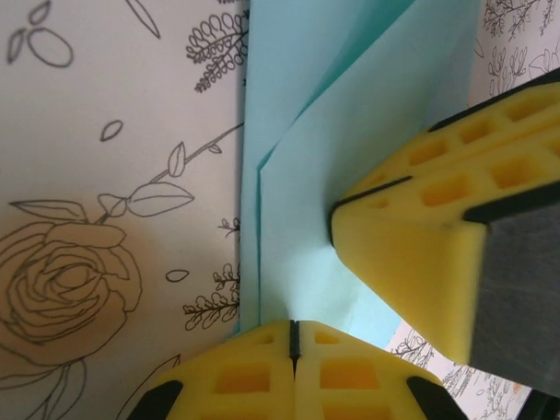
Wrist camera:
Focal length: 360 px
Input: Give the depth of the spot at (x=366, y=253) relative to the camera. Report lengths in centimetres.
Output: 8.4
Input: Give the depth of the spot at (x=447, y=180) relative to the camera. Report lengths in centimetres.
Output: 7.5
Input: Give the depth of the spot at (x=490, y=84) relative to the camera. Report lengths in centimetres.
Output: 13.6
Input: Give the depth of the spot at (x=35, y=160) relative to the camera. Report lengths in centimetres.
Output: 5.3
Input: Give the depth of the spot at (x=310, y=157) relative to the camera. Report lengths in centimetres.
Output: 8.5
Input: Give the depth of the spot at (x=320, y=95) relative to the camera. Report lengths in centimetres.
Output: 8.3
